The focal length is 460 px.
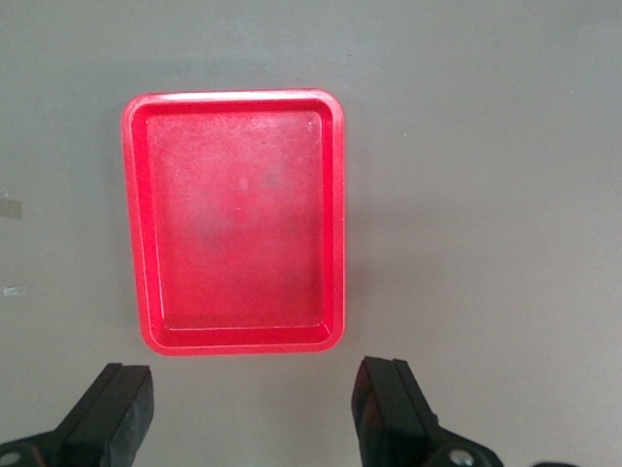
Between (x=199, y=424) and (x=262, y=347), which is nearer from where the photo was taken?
(x=262, y=347)

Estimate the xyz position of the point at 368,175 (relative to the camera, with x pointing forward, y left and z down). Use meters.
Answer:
(0.588, -0.073, -0.073)

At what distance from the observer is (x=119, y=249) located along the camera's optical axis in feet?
1.944

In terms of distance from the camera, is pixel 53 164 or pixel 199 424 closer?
pixel 53 164

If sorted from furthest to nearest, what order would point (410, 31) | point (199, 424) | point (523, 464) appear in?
point (523, 464) → point (199, 424) → point (410, 31)

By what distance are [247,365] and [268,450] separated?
0.140 meters

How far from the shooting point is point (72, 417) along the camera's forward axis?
0.597 feet

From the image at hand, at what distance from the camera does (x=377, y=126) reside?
1.888 ft

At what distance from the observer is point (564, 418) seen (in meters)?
0.683

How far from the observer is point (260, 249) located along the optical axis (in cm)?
60.1

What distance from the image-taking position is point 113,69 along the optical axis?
0.542 metres

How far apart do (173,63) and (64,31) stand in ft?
0.440

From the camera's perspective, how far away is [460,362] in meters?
0.654

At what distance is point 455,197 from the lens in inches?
23.65

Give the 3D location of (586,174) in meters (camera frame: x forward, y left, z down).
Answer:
(0.603, -0.352, -0.076)

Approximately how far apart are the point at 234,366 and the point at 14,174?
0.382 meters

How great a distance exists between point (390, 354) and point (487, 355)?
137 mm

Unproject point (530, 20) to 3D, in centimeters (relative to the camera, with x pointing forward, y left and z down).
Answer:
(55.7, -26.3, -25.5)

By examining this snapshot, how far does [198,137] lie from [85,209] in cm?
17.5

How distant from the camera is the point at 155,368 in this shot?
2.074ft

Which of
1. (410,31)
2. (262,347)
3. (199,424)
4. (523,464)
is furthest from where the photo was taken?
(523,464)

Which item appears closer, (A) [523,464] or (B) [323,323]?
(B) [323,323]

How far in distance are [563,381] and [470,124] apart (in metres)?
0.390
